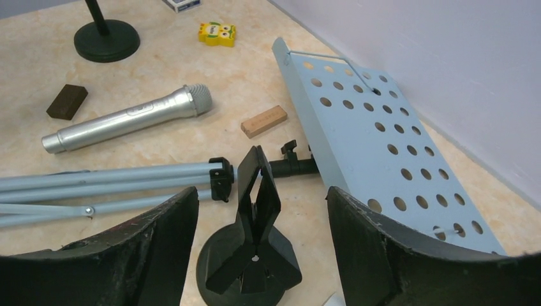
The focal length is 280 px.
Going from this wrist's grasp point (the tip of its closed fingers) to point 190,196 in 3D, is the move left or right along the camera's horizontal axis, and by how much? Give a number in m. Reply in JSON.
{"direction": "left", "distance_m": 0.034}

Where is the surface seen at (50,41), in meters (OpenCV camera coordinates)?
(-0.402, -0.206, 0.497)

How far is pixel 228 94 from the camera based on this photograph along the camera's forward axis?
18.82 inches

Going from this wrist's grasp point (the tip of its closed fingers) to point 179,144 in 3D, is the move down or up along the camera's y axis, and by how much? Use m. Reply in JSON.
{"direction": "up", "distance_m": 0.036}

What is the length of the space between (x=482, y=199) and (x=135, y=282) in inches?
20.02

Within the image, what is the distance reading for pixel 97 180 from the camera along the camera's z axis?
0.32 metres

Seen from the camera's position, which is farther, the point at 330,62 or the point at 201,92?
the point at 330,62

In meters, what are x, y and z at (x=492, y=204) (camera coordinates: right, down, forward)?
(0.344, 0.078, 0.423)

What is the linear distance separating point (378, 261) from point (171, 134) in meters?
0.39

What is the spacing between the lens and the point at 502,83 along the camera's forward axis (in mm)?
407

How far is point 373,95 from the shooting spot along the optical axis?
479 millimetres

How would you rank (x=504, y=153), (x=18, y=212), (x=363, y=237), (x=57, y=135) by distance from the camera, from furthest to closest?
1. (x=504, y=153)
2. (x=57, y=135)
3. (x=18, y=212)
4. (x=363, y=237)

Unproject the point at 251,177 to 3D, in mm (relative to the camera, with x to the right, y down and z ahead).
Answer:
(-9, 10, 127)

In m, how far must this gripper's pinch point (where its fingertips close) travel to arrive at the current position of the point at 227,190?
0.21

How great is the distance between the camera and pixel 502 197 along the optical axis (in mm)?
432

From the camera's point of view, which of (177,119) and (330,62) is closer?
(177,119)

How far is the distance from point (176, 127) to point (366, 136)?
0.946 feet

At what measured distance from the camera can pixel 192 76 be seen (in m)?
0.49

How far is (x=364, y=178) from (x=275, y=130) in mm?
166

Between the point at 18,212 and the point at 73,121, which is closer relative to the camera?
the point at 18,212

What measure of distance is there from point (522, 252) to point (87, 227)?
58.3cm

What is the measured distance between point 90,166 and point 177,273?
34.0 centimetres

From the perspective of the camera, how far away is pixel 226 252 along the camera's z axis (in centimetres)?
14.0

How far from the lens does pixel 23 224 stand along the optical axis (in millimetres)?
315

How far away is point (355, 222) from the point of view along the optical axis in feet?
0.34

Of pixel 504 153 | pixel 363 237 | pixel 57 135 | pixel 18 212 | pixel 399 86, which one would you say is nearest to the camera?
pixel 363 237

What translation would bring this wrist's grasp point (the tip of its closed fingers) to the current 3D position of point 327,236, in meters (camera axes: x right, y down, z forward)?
(0.079, 0.087, 0.215)
